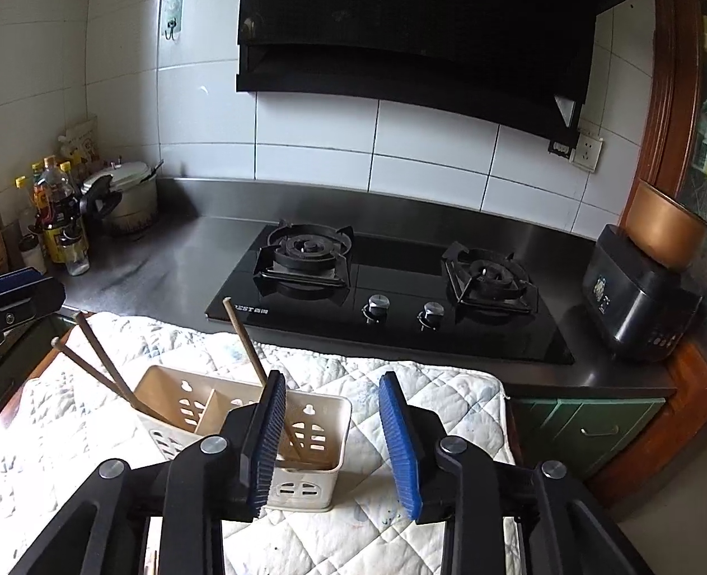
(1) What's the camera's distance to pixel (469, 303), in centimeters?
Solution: 72.8 cm.
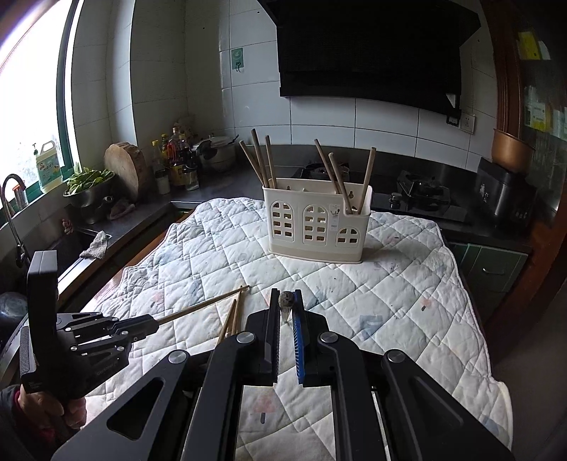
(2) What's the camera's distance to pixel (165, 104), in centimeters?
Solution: 91.5 cm.
